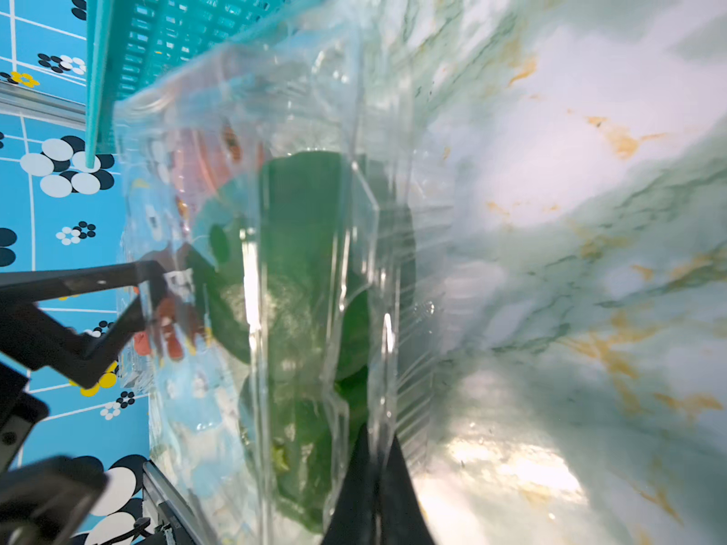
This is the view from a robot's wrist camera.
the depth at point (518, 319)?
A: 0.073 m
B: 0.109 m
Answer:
B
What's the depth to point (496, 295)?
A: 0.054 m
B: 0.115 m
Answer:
B
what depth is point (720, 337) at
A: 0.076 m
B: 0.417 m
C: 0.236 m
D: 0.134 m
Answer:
A
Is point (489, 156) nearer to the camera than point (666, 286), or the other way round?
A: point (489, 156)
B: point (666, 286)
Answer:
B
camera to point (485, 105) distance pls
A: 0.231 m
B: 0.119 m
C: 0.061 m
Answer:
B
